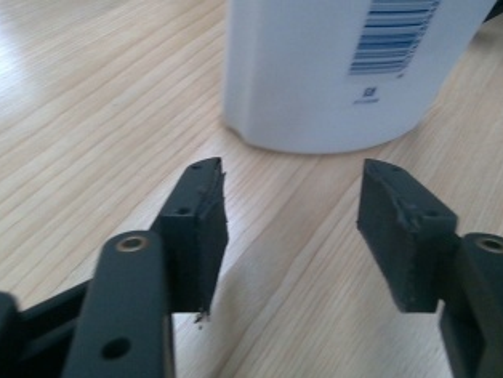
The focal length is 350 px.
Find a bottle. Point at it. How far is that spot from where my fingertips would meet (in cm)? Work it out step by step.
Where the fingertips would meet: pixel (301, 198), depth ≈ 11.2 cm
Bottle: pixel (340, 64), depth ≈ 12.4 cm
Forward = object depth - fingertip depth = 12.4 - 11.2 = 1.2 cm
Right of the fingertips ≈ 1.5 cm
Down from the fingertips ≈ -4.8 cm
Distance = √(forward² + right² + down²) = √(1.2² + 1.5² + (-4.8)²) = 5.2 cm
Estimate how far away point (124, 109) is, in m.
0.17
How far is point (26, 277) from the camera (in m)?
0.13
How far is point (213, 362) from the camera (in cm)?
12.2
